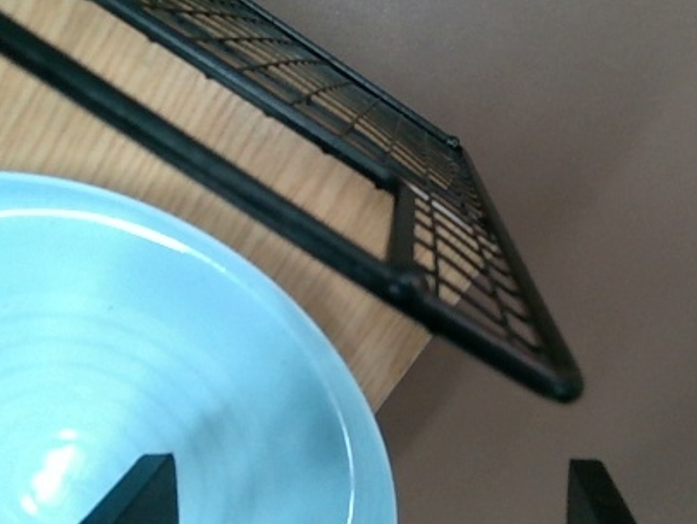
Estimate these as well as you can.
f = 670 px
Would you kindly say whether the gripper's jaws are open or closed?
The gripper's jaws are open, with a wide gap between them.
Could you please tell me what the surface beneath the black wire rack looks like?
Light brown wood grain
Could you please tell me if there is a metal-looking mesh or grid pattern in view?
Yes, there is a black mesh pattern in view.
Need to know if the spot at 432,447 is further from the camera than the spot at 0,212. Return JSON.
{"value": true}
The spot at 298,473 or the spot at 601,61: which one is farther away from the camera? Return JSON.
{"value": "spot at 601,61"}
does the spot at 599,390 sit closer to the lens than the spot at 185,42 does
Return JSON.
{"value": false}
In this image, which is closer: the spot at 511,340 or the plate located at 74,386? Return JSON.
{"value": "spot at 511,340"}
